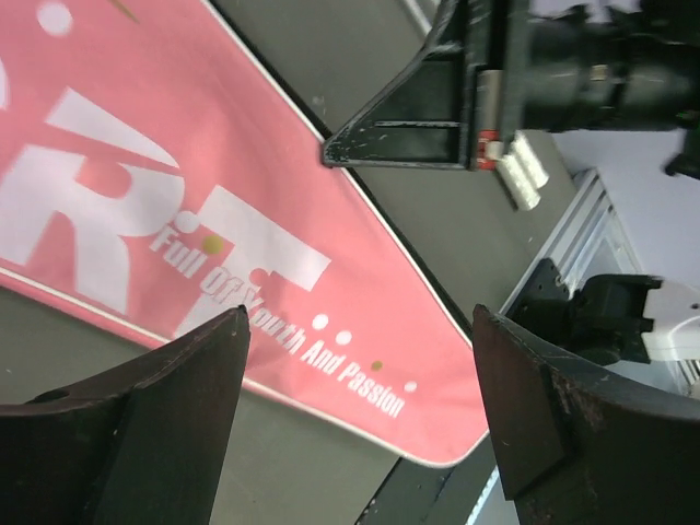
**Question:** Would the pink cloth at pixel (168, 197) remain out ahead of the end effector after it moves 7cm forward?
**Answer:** yes

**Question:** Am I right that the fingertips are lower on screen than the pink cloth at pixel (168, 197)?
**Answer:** Yes.

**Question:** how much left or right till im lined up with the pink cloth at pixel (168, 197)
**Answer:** Looks like 11.0cm to the left.

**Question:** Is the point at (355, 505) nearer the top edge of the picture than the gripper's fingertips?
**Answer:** No.

